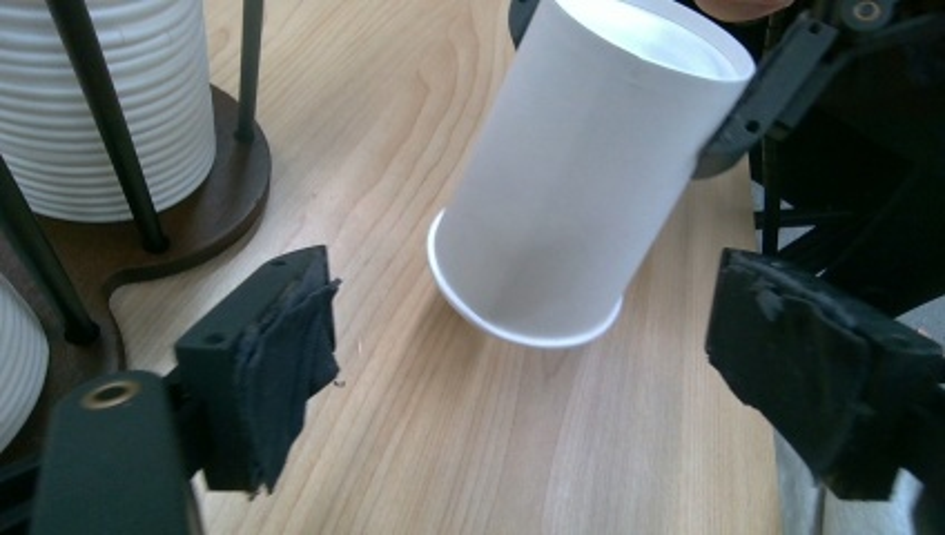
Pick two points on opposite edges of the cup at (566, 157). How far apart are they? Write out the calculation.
Actual size ≈ 5.8 cm
Opposite edges: (489, 114), (667, 215)
Size in pixels = √((667 − 489)² + (215 − 114)²) = 205 px
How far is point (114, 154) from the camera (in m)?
0.132
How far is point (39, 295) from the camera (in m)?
0.150
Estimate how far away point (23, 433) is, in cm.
13.1
